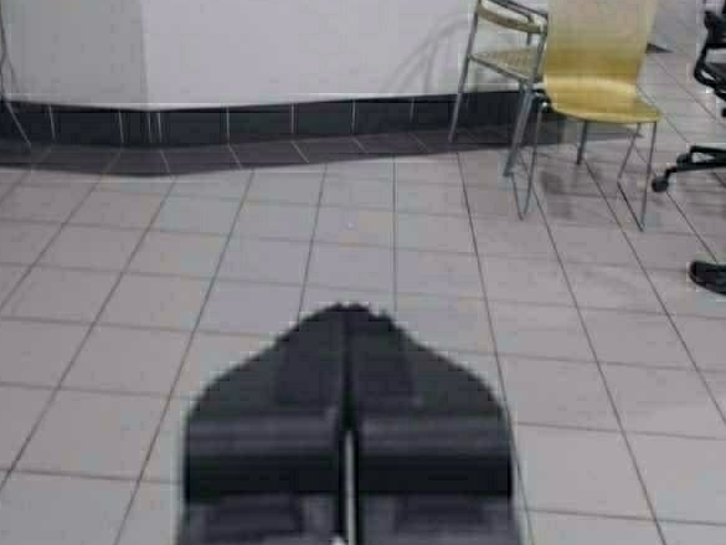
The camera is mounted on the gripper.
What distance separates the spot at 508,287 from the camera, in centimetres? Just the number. 244
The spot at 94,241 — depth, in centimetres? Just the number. 255
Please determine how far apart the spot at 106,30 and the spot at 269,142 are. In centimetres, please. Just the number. 72
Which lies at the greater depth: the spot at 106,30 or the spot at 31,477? spot at 106,30
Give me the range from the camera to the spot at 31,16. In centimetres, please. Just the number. 288
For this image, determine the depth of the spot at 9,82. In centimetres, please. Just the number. 301
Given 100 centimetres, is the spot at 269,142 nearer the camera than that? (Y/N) N
